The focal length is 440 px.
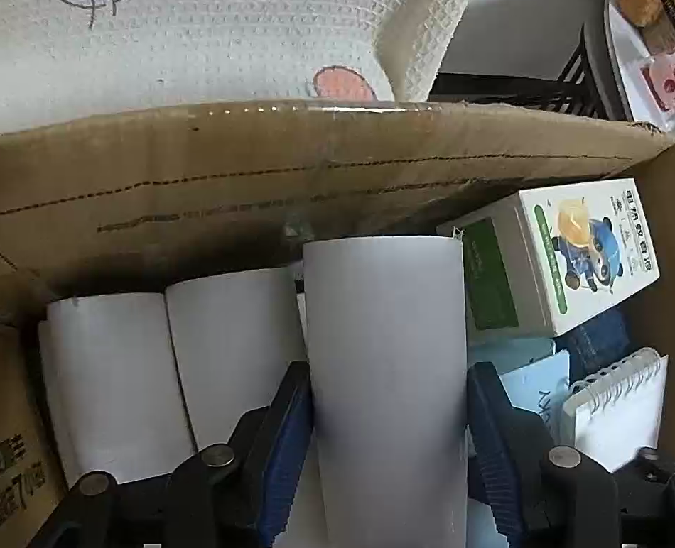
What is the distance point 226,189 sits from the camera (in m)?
0.09

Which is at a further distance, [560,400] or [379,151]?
[560,400]

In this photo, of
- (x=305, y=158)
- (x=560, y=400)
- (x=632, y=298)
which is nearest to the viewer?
(x=305, y=158)

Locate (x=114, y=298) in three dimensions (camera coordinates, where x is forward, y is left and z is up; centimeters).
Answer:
(11.0, 6.2, -0.7)

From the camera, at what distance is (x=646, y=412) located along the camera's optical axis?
14.8cm

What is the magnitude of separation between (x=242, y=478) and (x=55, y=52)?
27.5cm

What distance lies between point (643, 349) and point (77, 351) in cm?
20.8

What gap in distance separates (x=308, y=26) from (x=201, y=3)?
0.255 ft

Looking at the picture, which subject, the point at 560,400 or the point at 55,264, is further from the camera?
the point at 560,400

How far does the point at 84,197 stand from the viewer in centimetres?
7.0

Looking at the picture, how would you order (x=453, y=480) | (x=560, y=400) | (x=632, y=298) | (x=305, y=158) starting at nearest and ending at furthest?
1. (x=305, y=158)
2. (x=453, y=480)
3. (x=560, y=400)
4. (x=632, y=298)

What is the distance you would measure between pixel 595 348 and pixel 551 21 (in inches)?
25.30

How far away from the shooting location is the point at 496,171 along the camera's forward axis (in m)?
0.12

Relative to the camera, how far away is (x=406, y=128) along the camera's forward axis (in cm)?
8.5

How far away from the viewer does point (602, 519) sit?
52 millimetres

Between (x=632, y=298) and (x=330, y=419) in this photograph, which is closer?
(x=330, y=419)

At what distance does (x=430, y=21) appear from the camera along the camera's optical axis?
25.9 centimetres

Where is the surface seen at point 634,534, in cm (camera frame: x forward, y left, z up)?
(5.5, -5.2, -4.9)

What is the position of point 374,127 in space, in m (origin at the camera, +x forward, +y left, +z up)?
(0.081, -0.007, 0.028)

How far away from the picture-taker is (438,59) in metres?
0.29

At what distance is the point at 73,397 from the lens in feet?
0.34

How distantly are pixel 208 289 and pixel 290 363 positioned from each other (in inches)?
1.20

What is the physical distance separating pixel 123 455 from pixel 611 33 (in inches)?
22.35
